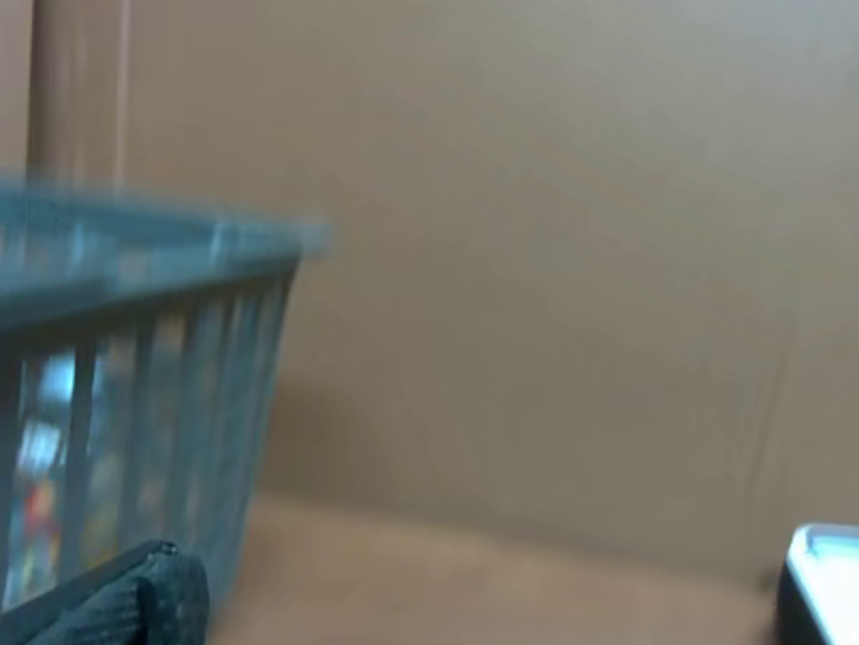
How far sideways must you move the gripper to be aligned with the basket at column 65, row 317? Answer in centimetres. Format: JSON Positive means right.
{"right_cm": -15.8}

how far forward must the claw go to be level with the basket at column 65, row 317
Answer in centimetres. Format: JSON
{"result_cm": 14.3}

